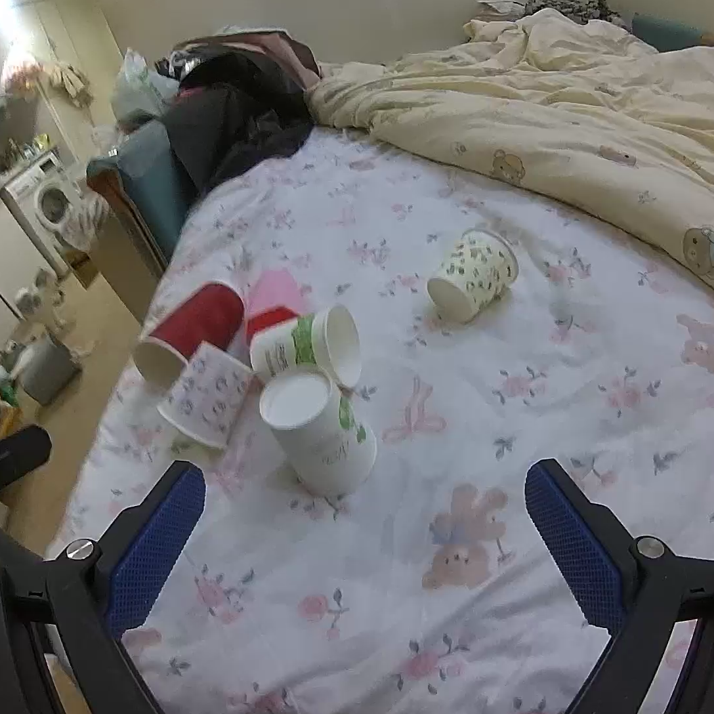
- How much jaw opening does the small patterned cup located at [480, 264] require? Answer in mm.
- 59 millimeters.
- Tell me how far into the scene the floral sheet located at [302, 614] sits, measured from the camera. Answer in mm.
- 229 millimeters.
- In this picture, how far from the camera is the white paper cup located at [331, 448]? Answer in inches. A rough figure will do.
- 10 inches.
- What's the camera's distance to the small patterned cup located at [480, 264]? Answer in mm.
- 355 millimeters.
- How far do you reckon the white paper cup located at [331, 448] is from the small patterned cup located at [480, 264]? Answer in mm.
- 213 millimeters.
